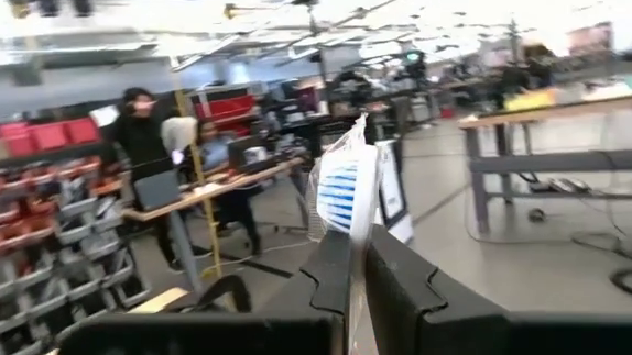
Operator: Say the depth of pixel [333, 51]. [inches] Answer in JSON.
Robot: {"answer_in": 197.4}
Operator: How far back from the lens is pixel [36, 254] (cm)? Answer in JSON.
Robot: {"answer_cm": 174.1}
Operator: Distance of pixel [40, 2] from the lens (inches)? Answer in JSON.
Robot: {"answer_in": 142.6}
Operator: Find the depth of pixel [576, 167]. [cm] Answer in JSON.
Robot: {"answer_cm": 210.3}
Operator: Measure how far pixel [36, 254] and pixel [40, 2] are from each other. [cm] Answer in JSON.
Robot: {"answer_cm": 321.6}
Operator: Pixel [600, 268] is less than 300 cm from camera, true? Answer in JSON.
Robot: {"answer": true}
